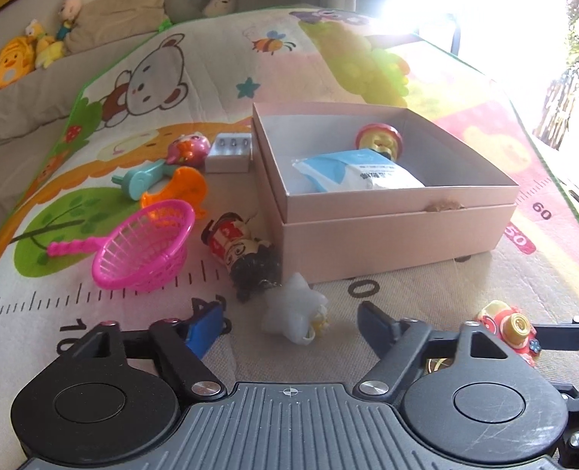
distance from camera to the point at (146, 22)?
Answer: Around 0.792 meters.
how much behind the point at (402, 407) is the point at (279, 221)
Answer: Around 0.103 meters.
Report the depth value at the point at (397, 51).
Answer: Around 0.448 meters.
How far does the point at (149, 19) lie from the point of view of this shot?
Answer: Around 0.793 meters.
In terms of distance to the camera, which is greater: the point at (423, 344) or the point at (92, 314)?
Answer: The point at (92, 314).
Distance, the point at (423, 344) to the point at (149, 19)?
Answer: Around 1.299 meters.
